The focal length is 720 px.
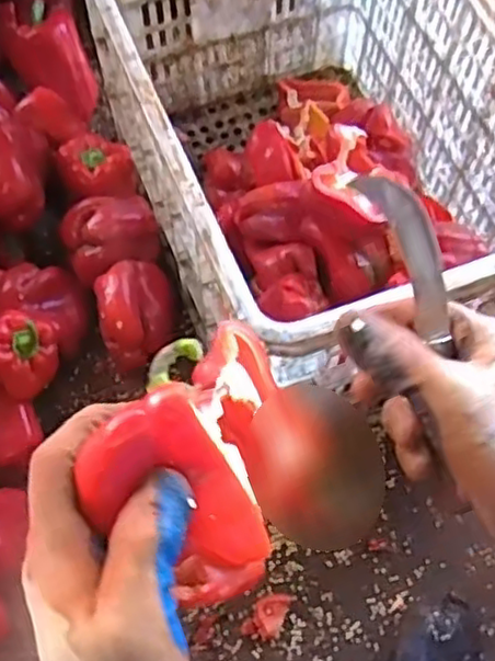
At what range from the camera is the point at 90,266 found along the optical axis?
30.77 inches

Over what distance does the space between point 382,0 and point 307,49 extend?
0.123m

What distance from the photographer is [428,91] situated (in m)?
0.810

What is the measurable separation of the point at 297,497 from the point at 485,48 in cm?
52.0

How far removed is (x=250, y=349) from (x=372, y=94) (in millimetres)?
647

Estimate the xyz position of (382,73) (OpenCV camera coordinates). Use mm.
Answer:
(160, -298, 891)

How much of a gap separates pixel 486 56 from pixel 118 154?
1.299 ft

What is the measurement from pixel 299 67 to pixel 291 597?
0.653 meters

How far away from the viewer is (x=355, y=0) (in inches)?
35.14

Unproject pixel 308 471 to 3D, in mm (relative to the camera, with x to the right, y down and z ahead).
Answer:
(32, 75, 374)

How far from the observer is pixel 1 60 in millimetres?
940

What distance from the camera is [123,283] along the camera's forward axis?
75.1 centimetres

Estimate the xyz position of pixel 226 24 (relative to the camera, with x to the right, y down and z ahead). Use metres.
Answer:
(-0.024, -0.347, 0.877)

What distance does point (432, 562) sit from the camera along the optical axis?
70.2 cm

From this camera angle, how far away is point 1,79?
937mm

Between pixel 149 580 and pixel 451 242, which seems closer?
pixel 149 580

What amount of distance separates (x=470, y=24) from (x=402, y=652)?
1.923ft

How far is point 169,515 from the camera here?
0.284 meters

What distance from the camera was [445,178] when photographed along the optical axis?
83.2 centimetres
